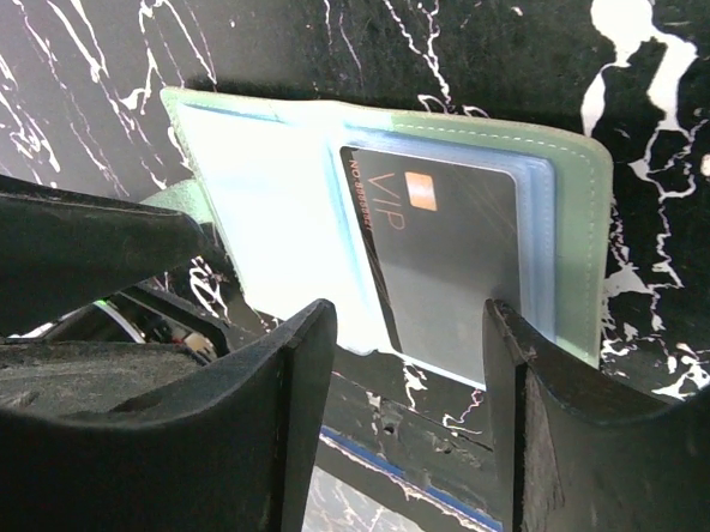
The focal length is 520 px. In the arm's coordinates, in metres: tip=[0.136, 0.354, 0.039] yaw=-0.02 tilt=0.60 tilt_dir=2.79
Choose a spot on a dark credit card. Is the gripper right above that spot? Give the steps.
Dark credit card: pixel (433, 207)
Where the gripper would land: (432, 281)
Error right in the image ≈ 0.000 m
Error up in the image ≈ 0.028 m
Image right, in the arm's axes = (cos(yaw), sin(yaw)) = (cos(-0.02), sin(-0.02)) = (1.000, -0.020)
Image up, in the arm's axes = (-sin(yaw), cos(yaw)) = (0.020, 1.000)
Move = error right × image right + error up × image up = 0.000 × (1.000, -0.020) + 0.028 × (0.020, 1.000) = (0.001, 0.028) m
Goal = tip + move = (0.136, 0.354) + (0.001, 0.028) = (0.137, 0.382) m
Distance to move = √(0.001² + 0.028²) = 0.028 m
Lined up (within 0.02 m)? 0.028 ≥ 0.02, so no
